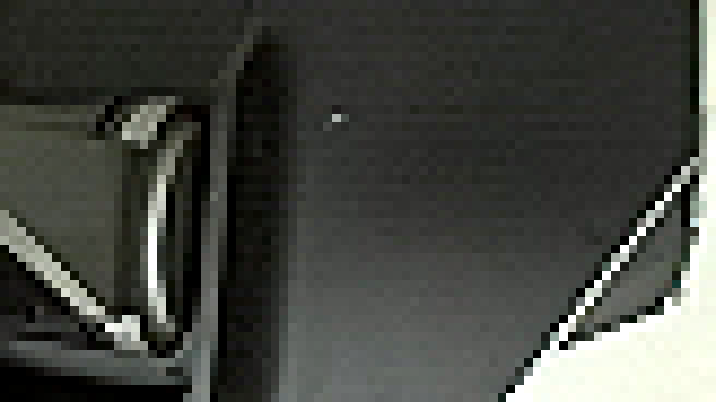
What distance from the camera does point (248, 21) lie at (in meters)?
0.408

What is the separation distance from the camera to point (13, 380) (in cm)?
42.4

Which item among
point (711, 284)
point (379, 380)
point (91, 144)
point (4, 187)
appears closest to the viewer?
point (4, 187)

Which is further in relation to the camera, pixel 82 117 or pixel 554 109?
pixel 554 109

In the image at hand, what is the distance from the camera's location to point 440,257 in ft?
1.284

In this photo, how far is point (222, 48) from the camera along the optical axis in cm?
43.9

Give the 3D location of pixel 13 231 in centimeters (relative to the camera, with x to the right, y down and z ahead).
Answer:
(-12.1, 1.1, 26.7)

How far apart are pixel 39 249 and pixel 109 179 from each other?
0.143ft

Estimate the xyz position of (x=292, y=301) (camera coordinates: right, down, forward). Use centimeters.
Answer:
(-3.3, 4.9, 39.0)

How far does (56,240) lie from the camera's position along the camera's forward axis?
28.8 cm

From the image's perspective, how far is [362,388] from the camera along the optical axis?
1.267 ft

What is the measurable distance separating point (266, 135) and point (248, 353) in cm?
10.9

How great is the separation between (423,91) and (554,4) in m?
0.079

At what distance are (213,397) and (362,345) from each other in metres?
0.075

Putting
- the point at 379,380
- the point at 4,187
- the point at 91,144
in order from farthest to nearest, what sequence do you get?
the point at 379,380, the point at 91,144, the point at 4,187

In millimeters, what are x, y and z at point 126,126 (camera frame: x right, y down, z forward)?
(-101, -32, 333)

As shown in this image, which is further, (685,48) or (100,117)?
(685,48)

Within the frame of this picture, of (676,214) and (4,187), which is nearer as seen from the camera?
(4,187)

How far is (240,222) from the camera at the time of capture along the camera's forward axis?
393mm

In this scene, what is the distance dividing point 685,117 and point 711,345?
312 millimetres

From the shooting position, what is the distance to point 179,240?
1.137 feet

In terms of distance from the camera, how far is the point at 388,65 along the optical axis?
0.404m
